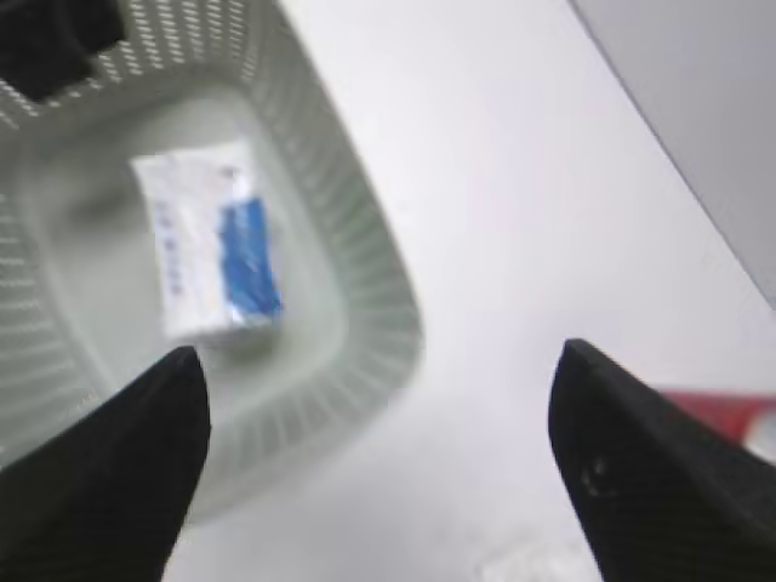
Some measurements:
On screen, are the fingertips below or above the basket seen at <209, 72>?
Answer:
below
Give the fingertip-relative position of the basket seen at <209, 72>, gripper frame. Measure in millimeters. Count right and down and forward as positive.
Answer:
(-102, -31, 288)
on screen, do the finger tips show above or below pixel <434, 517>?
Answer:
above
